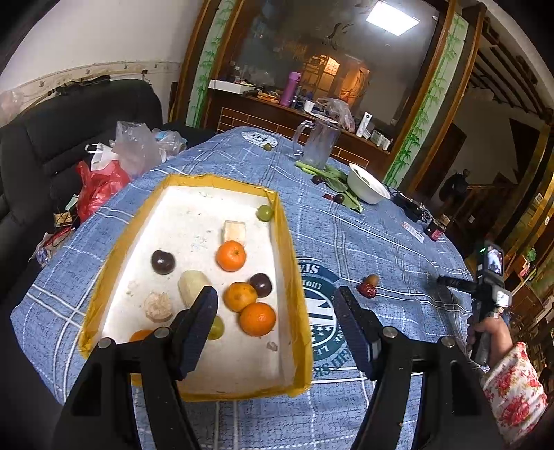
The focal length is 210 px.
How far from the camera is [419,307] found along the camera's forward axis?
306 millimetres

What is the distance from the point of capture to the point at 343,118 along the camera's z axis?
107.4cm

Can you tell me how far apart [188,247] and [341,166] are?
2.077ft

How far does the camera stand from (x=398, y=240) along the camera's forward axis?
457 mm

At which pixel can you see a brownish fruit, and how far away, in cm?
(373, 279), 29.2 cm

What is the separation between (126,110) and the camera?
755 millimetres

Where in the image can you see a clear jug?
(317, 144)

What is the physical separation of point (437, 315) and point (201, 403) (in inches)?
16.28

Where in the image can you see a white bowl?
[367,183]

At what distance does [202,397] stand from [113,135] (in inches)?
43.67

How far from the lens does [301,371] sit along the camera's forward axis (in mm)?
149

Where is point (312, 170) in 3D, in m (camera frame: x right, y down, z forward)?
(0.103, -0.175, 0.575)

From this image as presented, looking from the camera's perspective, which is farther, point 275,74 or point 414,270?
point 275,74

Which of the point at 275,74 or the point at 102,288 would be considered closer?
the point at 102,288

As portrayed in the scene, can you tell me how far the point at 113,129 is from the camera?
707 mm

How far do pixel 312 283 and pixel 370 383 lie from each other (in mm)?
156

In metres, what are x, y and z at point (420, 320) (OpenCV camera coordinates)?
(0.249, 0.151, 0.283)

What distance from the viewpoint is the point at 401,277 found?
1.177 feet

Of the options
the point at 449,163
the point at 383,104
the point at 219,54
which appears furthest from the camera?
the point at 449,163

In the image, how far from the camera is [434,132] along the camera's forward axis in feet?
3.343
